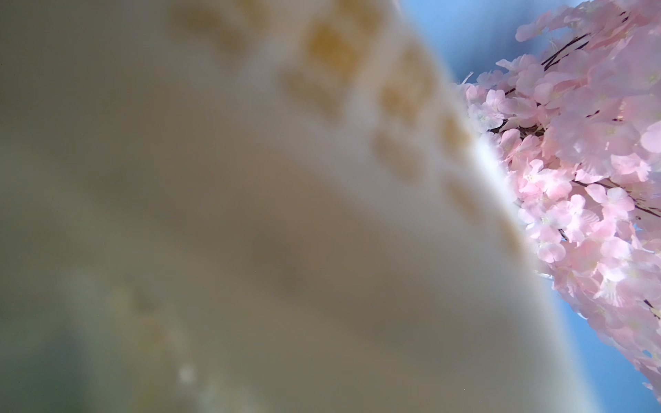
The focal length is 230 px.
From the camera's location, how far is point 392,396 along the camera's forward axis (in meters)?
0.06

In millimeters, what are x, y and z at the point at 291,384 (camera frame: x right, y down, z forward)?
(-8, 38, 50)

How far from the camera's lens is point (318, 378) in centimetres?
6.2

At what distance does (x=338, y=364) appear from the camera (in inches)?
2.47

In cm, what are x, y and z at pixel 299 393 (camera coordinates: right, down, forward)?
(-0.7, 4.0, 5.0)

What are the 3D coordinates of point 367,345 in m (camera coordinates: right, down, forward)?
(0.010, 0.038, 0.063)

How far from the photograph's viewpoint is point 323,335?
0.08 m

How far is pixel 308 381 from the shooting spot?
0.199ft

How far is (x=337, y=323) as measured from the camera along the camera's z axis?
0.06 m

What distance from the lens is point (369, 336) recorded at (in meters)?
0.06

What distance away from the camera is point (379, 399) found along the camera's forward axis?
0.06m

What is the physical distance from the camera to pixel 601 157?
0.541ft
